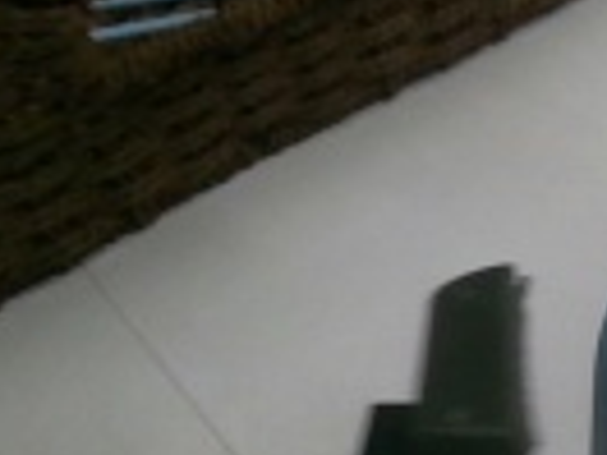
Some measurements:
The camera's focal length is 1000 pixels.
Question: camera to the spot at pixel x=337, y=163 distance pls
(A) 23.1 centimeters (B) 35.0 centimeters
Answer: (B) 35.0 centimeters

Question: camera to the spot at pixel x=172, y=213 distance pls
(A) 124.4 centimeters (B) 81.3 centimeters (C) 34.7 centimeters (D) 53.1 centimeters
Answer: (C) 34.7 centimeters

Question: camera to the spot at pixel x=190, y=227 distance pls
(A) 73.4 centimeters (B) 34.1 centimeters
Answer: (B) 34.1 centimeters

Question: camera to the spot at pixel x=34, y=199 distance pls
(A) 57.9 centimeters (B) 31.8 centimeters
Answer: (B) 31.8 centimeters

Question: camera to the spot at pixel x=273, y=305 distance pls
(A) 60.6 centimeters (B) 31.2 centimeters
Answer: (B) 31.2 centimeters

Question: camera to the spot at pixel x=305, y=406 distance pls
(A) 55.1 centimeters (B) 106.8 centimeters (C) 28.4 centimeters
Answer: (C) 28.4 centimeters

